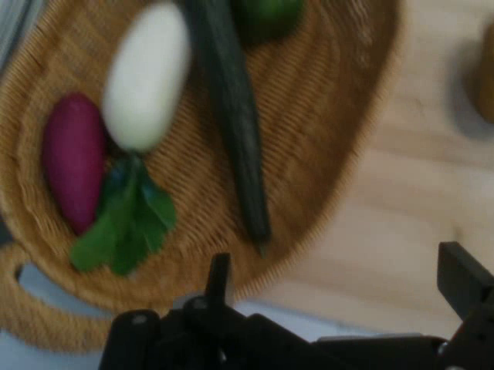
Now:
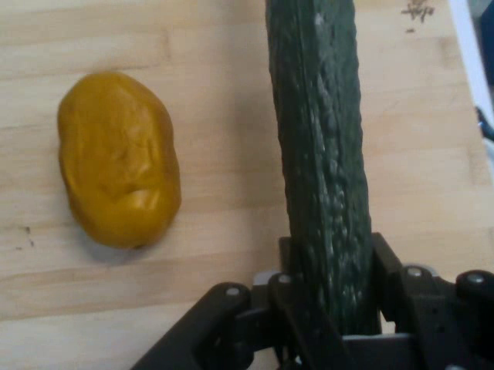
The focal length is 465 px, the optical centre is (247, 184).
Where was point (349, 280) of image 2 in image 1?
out of view
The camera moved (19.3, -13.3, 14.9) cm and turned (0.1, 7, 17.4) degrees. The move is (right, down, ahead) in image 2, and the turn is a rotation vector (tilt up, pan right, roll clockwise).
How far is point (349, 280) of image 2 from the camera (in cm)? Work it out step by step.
Same point in image 1: out of view, so can't triangulate
Depth by eye: about 15.3 cm
